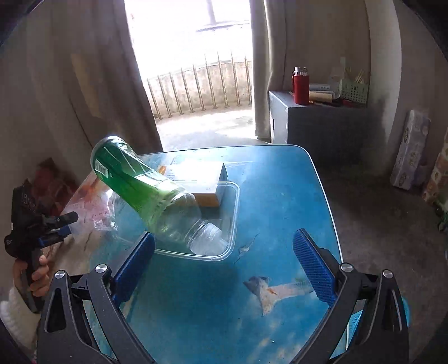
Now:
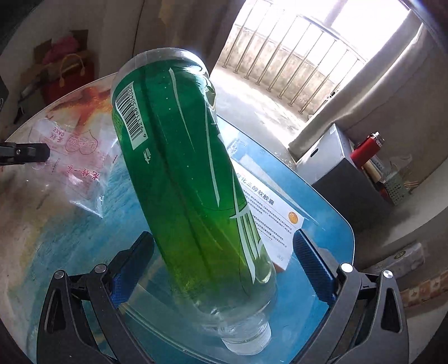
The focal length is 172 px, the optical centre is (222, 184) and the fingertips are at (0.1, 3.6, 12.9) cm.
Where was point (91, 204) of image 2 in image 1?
[110, 227]
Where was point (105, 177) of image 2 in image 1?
[111, 212]
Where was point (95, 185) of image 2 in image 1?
[108, 218]
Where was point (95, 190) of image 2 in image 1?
[109, 220]
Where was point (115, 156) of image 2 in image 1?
[112, 200]
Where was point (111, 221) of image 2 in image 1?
[123, 230]
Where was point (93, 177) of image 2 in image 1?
[105, 216]
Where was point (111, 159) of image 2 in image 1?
[111, 203]
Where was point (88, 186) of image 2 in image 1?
[105, 220]
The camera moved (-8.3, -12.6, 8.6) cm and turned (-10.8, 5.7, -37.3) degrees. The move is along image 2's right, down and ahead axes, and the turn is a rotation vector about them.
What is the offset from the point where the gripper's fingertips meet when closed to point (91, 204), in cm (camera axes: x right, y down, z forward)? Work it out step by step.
In image 1: (110, 227)
Lens distortion: too large to triangulate
Estimated depth: about 14.1 cm
Right of the camera: about -13.8 cm
Down from the camera: about 2.1 cm
From the fingertips = (right, down, depth) - fingertips = (-13.8, 2.1, 14.1) - (0.1, 3.6, 12.9) = (-13.9, -1.5, 1.2) cm
Between the fingers? no
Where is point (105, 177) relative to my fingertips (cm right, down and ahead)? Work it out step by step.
In image 1: (111, 212)
Lens distortion: too large to triangulate
Estimated depth: about 16.2 cm
Right of the camera: about -13.3 cm
Down from the camera: about -0.8 cm
From the fingertips = (right, down, depth) - fingertips = (-13.3, -0.8, 16.2) - (0.1, 3.6, 12.9) = (-13.4, -4.4, 3.3) cm
Between the fingers? no
